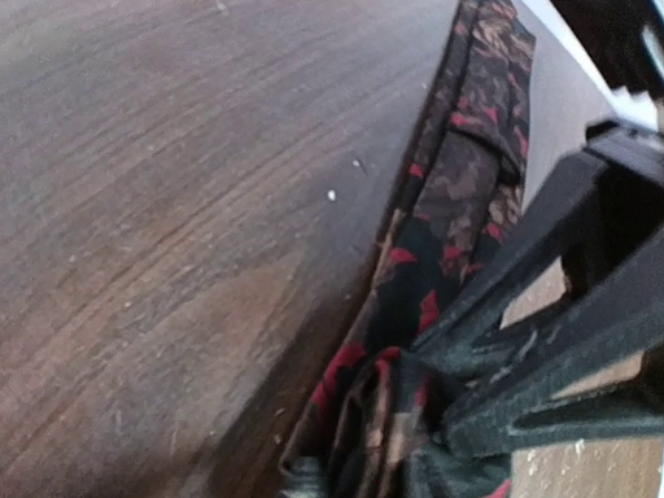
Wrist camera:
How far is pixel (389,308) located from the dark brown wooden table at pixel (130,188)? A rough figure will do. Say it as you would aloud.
Nine centimetres.
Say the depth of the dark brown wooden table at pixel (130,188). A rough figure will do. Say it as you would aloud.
Twelve centimetres.
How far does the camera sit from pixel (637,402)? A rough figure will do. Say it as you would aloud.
Nine centimetres.
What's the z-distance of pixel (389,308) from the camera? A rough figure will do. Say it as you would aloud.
Fourteen centimetres.
